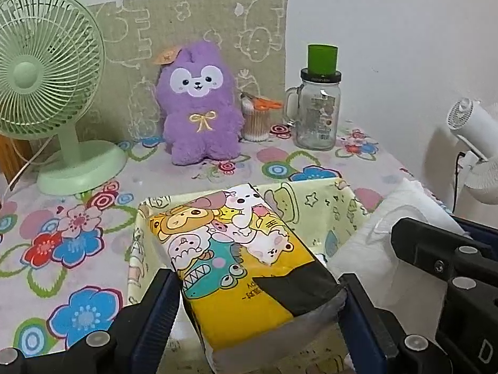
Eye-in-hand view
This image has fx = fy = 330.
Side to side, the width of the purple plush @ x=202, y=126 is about 12.5 cm.
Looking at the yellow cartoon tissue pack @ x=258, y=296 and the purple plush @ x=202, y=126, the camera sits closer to the yellow cartoon tissue pack.
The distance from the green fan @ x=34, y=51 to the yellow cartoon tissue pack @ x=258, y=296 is 40.3 cm.
